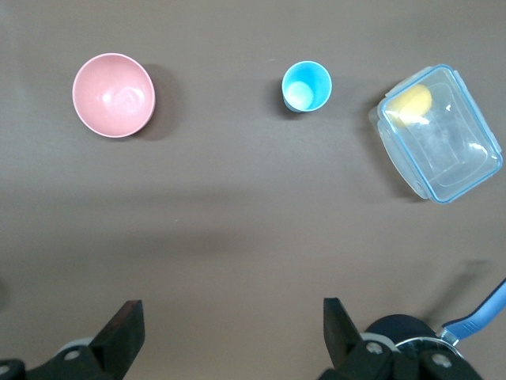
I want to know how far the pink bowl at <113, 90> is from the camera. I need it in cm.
54.2 cm

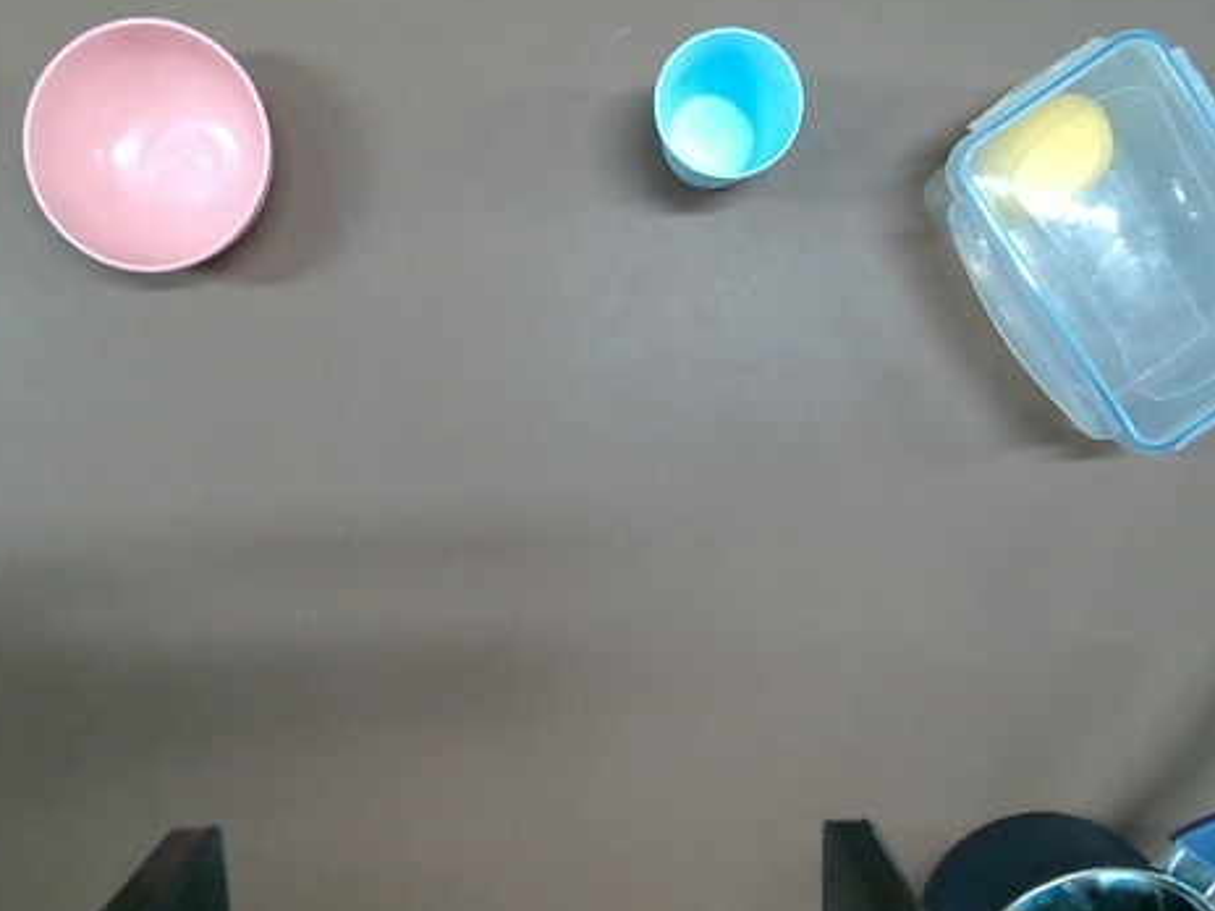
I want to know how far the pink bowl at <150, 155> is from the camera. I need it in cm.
59.4 cm

